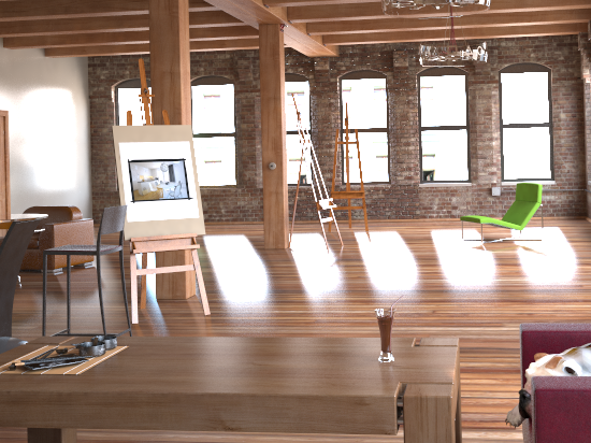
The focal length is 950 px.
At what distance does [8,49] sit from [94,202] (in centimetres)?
417

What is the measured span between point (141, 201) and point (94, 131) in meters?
11.3

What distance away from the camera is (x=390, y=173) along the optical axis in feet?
58.1

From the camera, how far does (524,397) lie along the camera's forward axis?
3.17 meters

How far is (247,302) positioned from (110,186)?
10759mm

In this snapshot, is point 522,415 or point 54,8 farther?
point 54,8

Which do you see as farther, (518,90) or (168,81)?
(518,90)

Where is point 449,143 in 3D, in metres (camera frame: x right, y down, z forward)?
(2.85, -1.44, 17.46)

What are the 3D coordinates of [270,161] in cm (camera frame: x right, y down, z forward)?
(-34, -82, 1302)

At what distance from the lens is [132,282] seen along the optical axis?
7.62 m

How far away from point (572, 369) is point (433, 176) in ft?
47.8

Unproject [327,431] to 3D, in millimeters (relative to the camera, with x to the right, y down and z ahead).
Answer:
(98, 640, 2975)

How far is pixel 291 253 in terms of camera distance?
12532 mm

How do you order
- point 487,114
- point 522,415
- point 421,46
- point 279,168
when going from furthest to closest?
point 487,114
point 279,168
point 421,46
point 522,415

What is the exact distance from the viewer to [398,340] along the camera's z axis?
12.4 feet

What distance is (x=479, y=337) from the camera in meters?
6.59

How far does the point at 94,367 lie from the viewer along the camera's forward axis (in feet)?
11.4

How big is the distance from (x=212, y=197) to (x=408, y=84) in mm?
4303

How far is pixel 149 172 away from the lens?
7.86 meters

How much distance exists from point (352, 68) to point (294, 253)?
604 centimetres

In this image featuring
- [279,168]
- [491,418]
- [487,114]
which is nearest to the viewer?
[491,418]

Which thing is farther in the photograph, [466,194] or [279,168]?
[466,194]

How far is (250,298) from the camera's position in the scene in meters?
8.71
